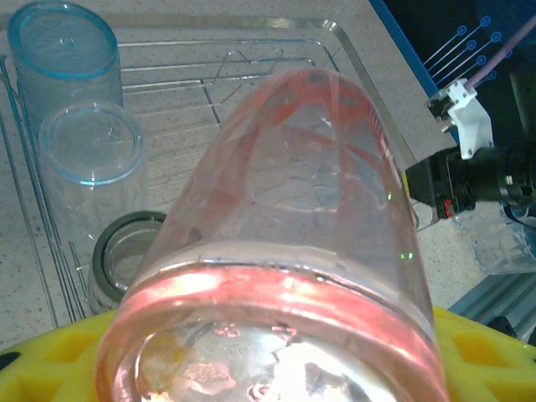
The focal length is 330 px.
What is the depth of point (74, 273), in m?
0.32
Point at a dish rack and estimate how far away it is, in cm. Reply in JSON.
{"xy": [190, 66], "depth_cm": 46.3}
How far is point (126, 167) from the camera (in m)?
0.21
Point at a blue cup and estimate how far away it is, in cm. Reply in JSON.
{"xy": [64, 46], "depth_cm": 22.1}
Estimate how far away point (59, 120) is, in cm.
20.4
